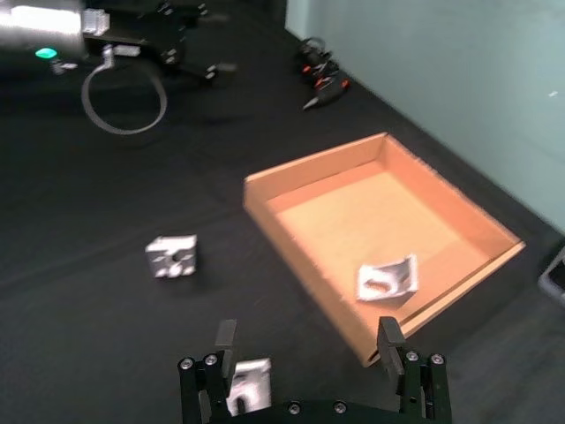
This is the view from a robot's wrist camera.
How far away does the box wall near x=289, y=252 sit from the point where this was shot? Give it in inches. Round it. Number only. 13
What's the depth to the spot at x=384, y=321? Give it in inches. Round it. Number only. 6
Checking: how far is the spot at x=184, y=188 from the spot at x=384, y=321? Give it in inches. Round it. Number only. 11
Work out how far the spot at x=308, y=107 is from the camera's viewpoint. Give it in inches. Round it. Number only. 21
